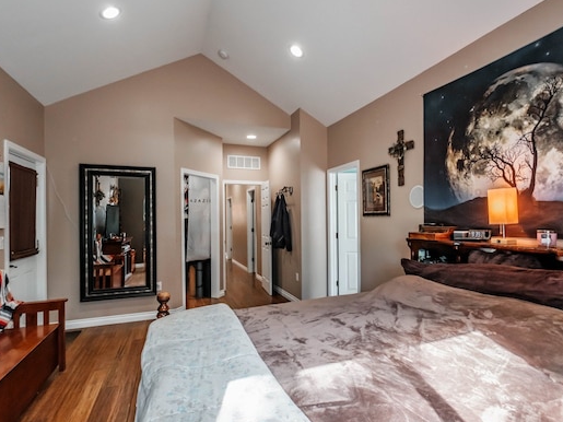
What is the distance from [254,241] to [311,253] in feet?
9.21

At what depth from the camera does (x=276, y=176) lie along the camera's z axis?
17.6ft

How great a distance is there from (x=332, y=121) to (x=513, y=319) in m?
3.50

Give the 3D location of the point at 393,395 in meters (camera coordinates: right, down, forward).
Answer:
(0.37, 0.60, 0.99)

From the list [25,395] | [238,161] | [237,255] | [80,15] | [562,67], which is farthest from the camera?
[237,255]

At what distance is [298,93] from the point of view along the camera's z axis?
13.5ft

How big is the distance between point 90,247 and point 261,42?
10.4 ft

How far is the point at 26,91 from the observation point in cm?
335

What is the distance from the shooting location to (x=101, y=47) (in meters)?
3.23

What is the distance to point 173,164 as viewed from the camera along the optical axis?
4233 mm

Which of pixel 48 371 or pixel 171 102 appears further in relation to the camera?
pixel 171 102

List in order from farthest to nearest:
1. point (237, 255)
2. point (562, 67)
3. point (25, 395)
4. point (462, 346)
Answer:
point (237, 255), point (25, 395), point (562, 67), point (462, 346)

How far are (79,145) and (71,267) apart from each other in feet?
4.77

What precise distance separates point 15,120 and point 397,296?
3715 millimetres

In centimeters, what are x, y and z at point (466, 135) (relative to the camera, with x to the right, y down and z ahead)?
(147, -60, 238)

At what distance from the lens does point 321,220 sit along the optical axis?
178 inches

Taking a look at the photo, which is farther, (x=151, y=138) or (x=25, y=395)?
(x=151, y=138)

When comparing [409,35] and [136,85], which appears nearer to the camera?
[409,35]

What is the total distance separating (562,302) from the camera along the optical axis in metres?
1.41

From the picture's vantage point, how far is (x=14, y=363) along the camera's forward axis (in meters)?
2.02

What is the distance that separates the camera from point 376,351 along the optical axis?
4.35 ft

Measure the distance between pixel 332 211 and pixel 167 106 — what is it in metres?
2.65

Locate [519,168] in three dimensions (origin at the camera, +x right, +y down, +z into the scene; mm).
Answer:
(1603, -282, 1992)
